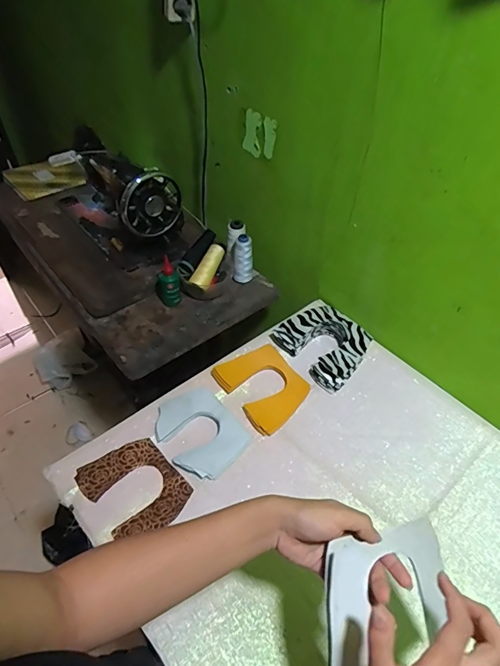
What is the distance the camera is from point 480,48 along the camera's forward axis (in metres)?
0.483

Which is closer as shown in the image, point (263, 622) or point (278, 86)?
point (263, 622)

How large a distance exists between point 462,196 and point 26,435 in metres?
1.599

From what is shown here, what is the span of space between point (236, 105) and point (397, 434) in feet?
2.366

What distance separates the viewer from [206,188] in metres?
1.047

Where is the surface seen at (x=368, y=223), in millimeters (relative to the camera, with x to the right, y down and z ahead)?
(209, -195, 733)

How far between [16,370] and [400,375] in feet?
5.135

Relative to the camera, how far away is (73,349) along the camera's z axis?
63.93 inches

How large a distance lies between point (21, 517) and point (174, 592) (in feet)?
4.046

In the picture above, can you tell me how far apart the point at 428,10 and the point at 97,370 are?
1506mm

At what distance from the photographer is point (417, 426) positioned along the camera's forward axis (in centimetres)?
71.3

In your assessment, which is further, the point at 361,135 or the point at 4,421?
the point at 4,421

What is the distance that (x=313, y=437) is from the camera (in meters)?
0.694

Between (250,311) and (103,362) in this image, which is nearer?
(250,311)

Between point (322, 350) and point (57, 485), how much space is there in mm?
507

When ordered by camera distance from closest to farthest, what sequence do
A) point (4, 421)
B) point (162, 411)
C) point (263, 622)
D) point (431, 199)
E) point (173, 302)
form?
1. point (263, 622)
2. point (431, 199)
3. point (162, 411)
4. point (173, 302)
5. point (4, 421)

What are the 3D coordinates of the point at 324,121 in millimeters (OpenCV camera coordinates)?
(126, -360, 701)

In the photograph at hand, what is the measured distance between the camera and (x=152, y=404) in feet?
2.377

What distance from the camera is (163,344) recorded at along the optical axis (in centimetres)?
82.6

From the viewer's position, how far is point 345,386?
0.765 m

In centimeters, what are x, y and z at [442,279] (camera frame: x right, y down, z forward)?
(30.8, -8.5, 66.0)

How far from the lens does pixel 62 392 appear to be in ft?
5.374

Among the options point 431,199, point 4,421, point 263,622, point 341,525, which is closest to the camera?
point 341,525
